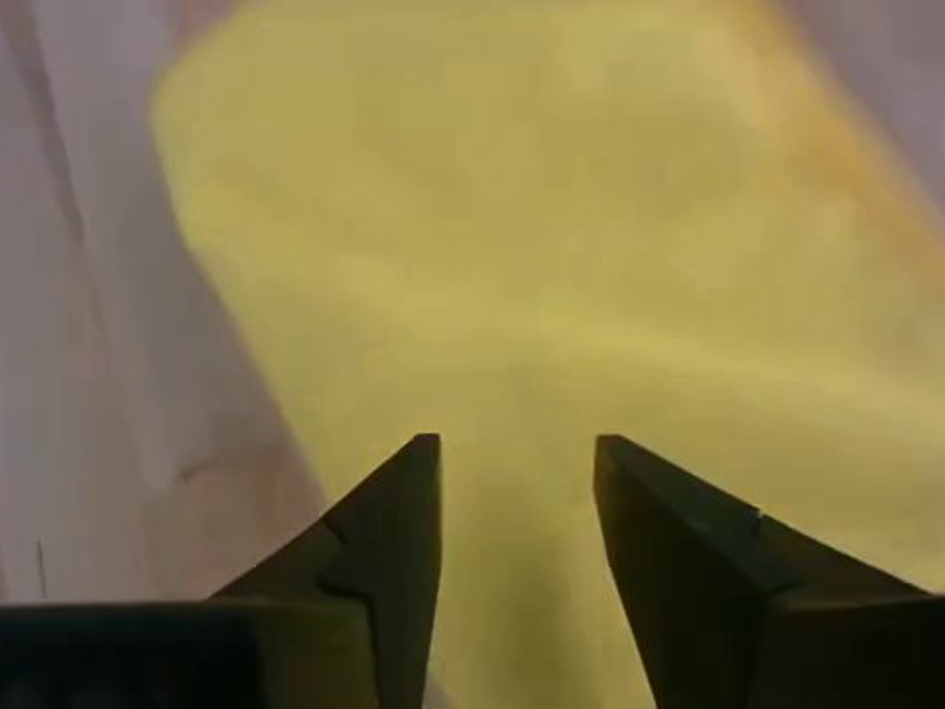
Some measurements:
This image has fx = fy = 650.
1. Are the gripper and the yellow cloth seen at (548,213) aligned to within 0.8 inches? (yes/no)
No
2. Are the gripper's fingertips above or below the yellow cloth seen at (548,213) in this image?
Below
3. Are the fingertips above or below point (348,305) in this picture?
Below
